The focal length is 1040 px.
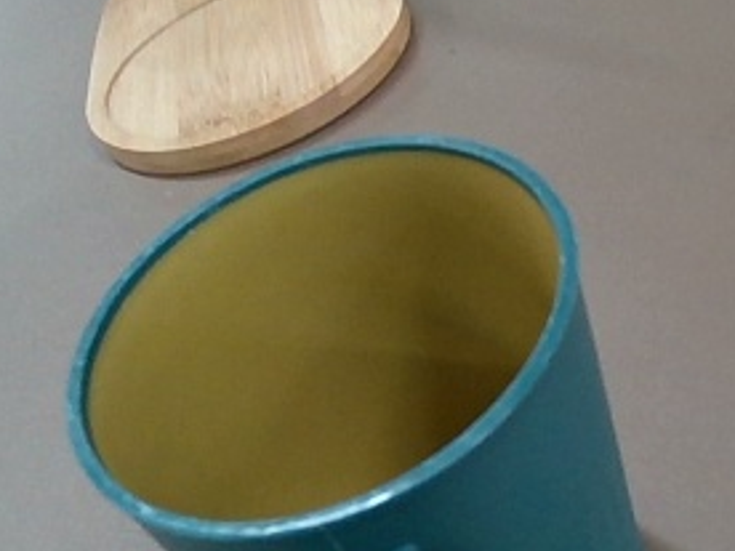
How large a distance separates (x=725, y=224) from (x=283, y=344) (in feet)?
0.49

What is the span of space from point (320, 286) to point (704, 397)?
0.11m

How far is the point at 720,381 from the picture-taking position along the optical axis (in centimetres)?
24.6

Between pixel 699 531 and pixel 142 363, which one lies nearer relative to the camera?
pixel 142 363

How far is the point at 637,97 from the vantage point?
1.130 ft

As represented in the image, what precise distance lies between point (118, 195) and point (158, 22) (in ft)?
0.37

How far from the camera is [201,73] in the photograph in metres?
0.44

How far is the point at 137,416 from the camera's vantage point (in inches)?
6.70

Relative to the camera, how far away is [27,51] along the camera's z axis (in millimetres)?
544

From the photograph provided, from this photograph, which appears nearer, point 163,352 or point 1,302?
point 163,352

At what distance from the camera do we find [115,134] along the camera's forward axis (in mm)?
423

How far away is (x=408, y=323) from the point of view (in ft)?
0.67

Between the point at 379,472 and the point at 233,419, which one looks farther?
the point at 379,472

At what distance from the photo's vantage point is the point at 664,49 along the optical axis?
1.179 ft

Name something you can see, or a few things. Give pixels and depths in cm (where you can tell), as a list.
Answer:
- cup [363,467]
- rack [243,25]: 45.8 cm

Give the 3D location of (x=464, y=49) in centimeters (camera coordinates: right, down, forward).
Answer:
(3.8, -8.5, 40.4)

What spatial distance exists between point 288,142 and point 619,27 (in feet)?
0.42

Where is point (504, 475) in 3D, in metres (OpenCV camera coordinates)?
(0.018, 0.027, 0.136)
